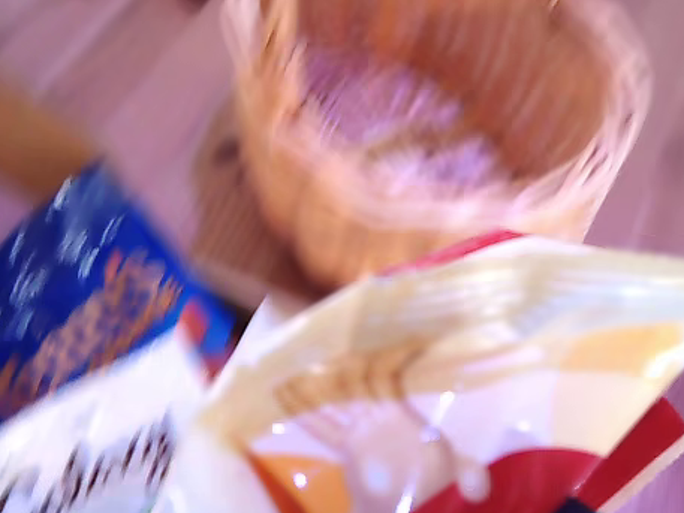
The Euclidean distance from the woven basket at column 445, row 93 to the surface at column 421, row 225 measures 19 centimeters.
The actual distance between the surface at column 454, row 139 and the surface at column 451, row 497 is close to 37 centimeters.
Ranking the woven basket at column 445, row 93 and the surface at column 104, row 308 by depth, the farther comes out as the woven basket at column 445, row 93.
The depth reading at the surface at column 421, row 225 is 28 centimeters.
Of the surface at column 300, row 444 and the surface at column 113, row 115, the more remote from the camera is the surface at column 113, row 115.
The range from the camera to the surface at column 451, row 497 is 8 centimeters.
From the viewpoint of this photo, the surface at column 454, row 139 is 43 centimeters away.
